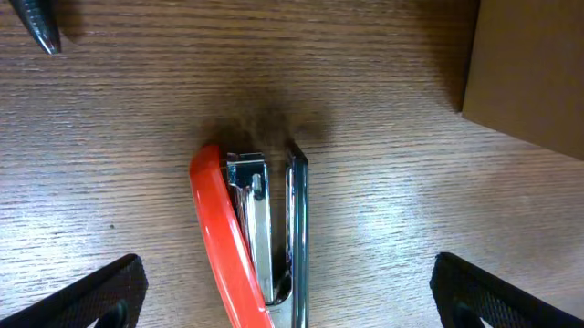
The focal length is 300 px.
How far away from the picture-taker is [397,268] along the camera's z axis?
159mm

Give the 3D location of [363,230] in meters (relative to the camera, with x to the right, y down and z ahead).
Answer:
(0.035, 0.032, 0.144)

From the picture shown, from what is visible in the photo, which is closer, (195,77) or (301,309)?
(195,77)

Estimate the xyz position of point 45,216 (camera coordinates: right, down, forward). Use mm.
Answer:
(-96, 20, 114)

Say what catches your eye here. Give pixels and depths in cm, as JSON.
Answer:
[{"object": "stapler", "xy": [246, 246], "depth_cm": 11.2}, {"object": "box", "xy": [529, 73], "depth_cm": 9.3}]

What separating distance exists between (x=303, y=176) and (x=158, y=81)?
0.198 feet

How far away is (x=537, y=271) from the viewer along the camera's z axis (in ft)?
0.597

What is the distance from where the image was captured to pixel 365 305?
166 millimetres

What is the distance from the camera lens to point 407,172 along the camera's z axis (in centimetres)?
13.6

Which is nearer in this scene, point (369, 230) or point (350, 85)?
point (350, 85)

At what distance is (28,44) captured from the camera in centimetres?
9.2

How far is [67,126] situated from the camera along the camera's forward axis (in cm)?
10.3

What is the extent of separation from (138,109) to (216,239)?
0.178 feet

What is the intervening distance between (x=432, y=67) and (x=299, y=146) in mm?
62

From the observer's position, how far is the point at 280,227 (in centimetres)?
13.4

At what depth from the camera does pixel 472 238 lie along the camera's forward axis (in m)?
0.160

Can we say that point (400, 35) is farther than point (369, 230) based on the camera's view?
No

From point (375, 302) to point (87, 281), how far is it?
0.144m
